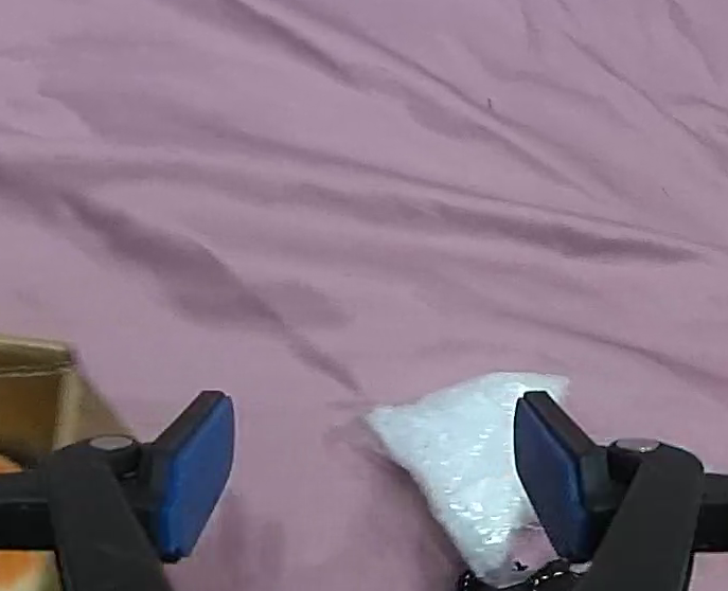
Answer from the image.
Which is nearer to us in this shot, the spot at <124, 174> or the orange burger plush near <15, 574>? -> the orange burger plush near <15, 574>
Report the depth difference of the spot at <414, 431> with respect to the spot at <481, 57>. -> around -11 cm
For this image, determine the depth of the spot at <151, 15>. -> around 34 cm
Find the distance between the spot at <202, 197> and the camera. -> around 30 cm
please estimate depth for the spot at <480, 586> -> around 24 cm
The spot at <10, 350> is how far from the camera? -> around 17 cm
